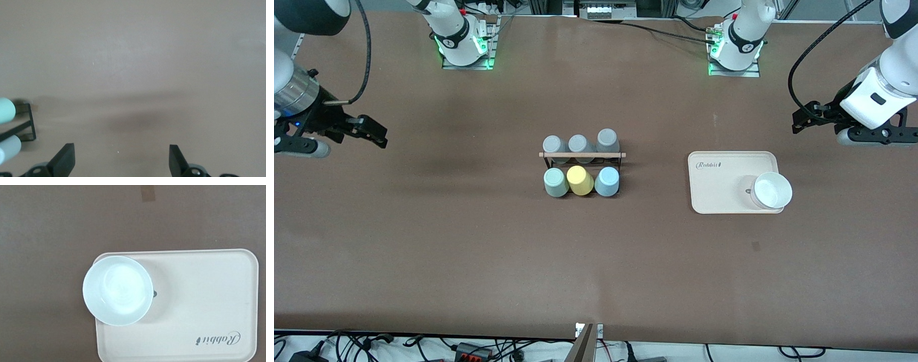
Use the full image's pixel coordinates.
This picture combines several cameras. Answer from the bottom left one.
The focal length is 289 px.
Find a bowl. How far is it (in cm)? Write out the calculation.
Location: (119, 290)
Endpoints: (118, 256), (118, 325)
Span in pixels = 325 - 256 = 69 px
Real span ≈ 12.0 cm
Depth = focal length × real span / span in pixels = 289 × 12.0 / 69 = 50.3 cm
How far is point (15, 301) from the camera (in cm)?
54.5
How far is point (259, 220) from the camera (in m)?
0.521
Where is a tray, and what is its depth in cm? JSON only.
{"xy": [227, 296], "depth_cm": 54.4}
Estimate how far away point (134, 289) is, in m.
0.524
